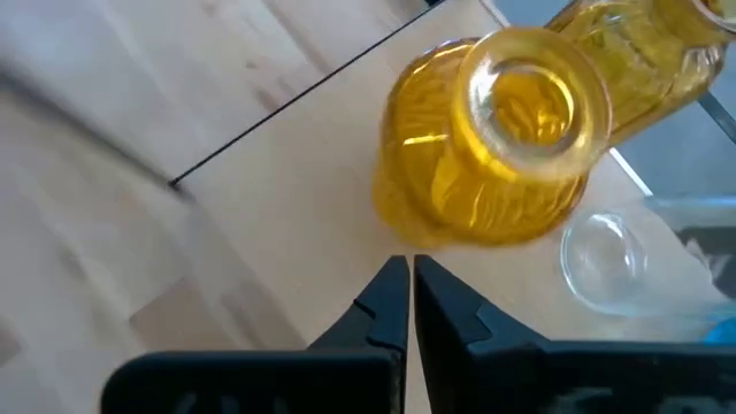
the yellow vase @ (497, 128) how wide
=> The yellow vase @ (497, 128): about 2.6 inches.
